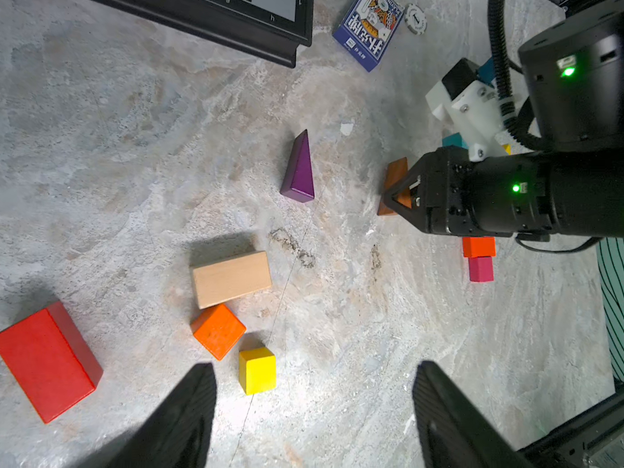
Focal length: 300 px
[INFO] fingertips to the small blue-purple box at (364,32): right 2.3 inches, then up 3.8 inches, then forward 12.6 inches
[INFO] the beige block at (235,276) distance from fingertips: 6.1 inches
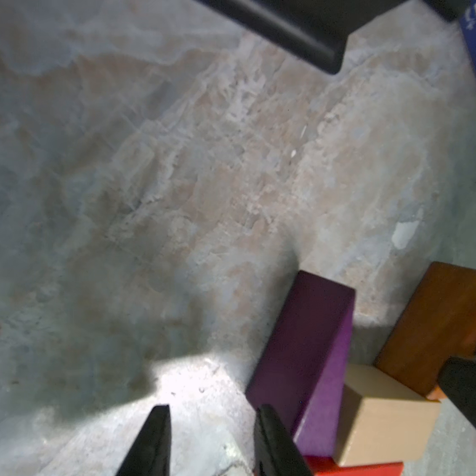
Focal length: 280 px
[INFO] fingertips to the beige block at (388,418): right 2.9 inches, then down 0.8 inches, then forward 0.6 inches
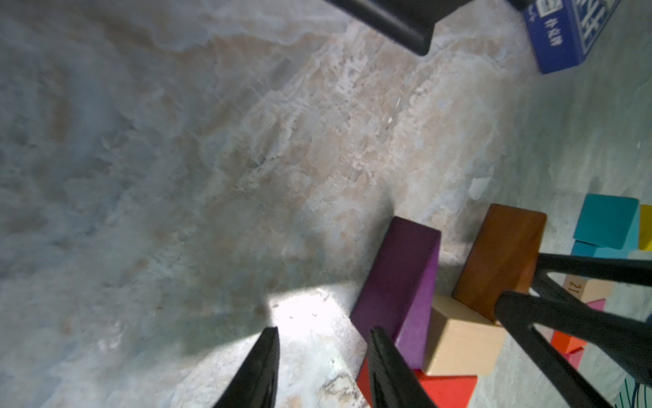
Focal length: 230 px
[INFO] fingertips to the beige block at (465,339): right 2.9 inches, then down 0.8 inches, then forward 0.5 inches
